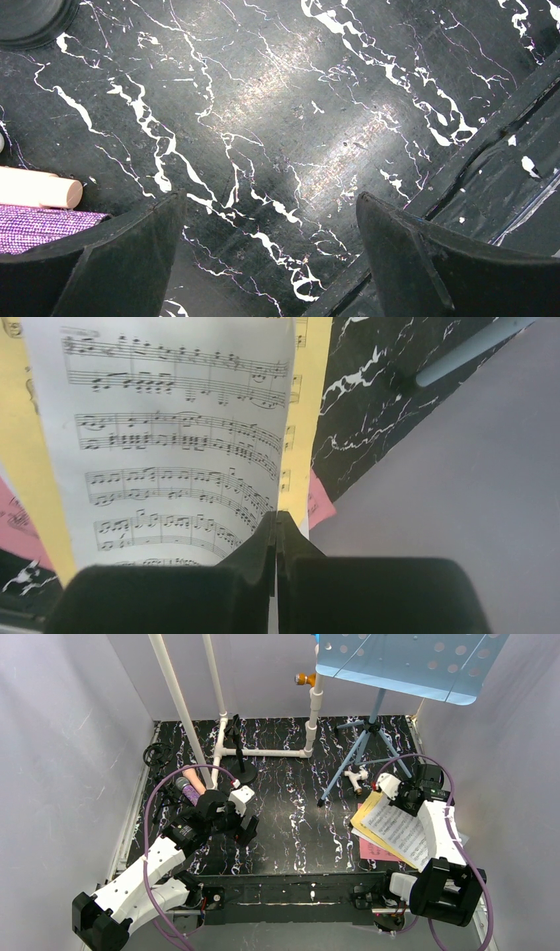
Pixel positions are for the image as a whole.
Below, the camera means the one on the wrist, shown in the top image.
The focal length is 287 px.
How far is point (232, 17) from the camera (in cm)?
26.7
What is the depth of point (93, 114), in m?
0.26
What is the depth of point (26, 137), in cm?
25.5
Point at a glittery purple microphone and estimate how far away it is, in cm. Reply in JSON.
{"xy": [40, 224], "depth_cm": 21.4}
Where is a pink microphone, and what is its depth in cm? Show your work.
Pixel: (36, 188)
Opposite edges: (38, 207), (41, 172)
Span in the image = sqrt((41 - 38)^2 + (207 - 172)^2) = 35 px
Physical span: about 2.9 cm
Depth = focal length * physical span / span in the image = 287 * 2.9 / 35 = 23.8 cm
